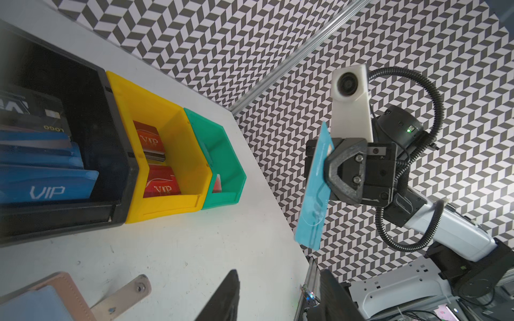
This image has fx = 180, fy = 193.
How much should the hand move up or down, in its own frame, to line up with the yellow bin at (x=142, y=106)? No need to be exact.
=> up: 5 cm
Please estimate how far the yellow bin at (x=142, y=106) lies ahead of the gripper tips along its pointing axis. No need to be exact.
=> 24 cm
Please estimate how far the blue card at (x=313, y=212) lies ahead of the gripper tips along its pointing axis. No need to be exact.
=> 5 cm
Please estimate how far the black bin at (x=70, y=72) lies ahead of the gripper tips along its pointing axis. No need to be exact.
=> 18 cm
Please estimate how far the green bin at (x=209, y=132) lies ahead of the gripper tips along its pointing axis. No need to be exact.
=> 37 cm
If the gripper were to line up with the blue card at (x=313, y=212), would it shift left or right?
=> right
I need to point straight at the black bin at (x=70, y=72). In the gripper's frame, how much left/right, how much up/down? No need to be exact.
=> left: 24 cm, then up: 9 cm
